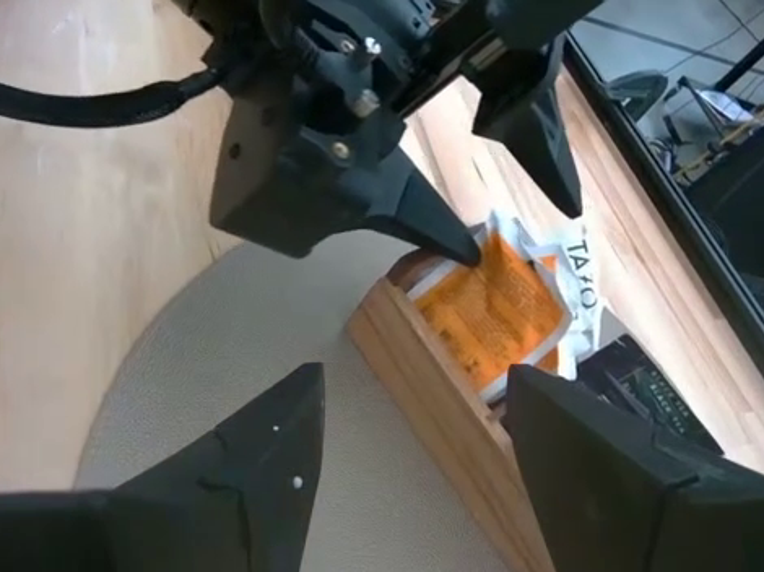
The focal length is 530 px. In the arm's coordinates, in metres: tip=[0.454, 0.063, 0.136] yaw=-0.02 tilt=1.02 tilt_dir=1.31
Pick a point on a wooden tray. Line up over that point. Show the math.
Wooden tray: pixel (451, 405)
Where the gripper would land: (273, 526)
Offset right in the picture: about 0.073 m
Offset up in the picture: about 0.054 m
Picture right, in the arm's axes = (cos(yaw), sin(yaw)) = (cos(-0.02), sin(-0.02)) = (1.000, -0.020)
Picture up, in the arm's axes = (-sin(yaw), cos(yaw)) = (0.020, 1.000)
Move = offset right * picture right + offset up * picture up = 0.073 * (1.000, -0.020) + 0.054 * (0.020, 1.000) = (0.074, 0.053) m
New position = tip + move = (0.454, 0.063) + (0.074, 0.053) = (0.528, 0.116) m
Length of the move = sqrt(0.074^2 + 0.053^2) = 0.091 m
Already lined up (within 0.02 m)? 0.091 >= 0.02, so no
